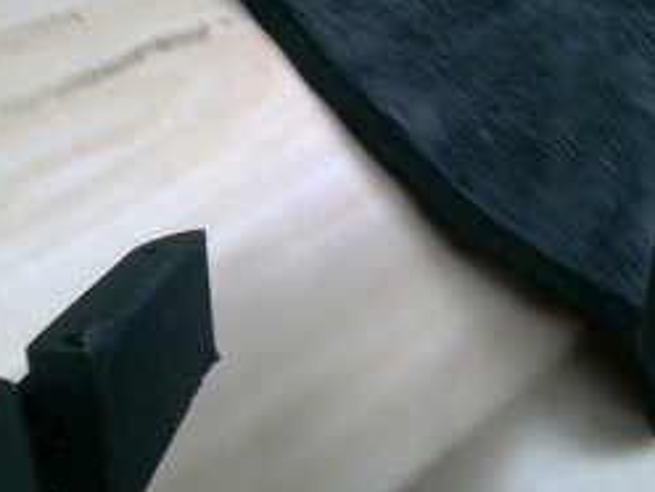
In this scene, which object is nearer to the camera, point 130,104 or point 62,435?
point 62,435

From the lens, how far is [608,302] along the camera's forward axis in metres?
0.14

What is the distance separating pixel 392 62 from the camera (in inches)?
6.70

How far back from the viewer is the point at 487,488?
123 millimetres

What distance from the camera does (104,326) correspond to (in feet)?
0.23

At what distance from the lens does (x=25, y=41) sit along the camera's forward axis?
0.563ft

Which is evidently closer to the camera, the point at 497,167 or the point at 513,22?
the point at 497,167

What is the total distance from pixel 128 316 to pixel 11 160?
0.10m

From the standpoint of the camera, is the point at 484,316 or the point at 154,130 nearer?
the point at 484,316

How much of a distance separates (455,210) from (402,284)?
0.03 meters

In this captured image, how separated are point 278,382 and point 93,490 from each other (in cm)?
6.3

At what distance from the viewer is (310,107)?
16.5 cm

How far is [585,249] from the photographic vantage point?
147 millimetres

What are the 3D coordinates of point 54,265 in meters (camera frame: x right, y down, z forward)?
(-0.064, 0.005, 0.142)

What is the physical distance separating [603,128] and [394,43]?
6.8 centimetres

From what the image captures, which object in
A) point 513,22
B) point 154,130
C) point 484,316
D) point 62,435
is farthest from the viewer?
point 513,22

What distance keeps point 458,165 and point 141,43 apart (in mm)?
100

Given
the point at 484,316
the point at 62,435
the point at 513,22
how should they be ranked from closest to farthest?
the point at 62,435, the point at 484,316, the point at 513,22

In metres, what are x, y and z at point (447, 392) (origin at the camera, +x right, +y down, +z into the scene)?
(0.028, 0.034, 0.132)

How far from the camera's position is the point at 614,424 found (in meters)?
0.13

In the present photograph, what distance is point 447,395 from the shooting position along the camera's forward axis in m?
0.13

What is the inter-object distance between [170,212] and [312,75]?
5.9 centimetres

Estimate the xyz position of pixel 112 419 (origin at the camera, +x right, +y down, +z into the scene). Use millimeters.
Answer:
(-25, 20, 70)
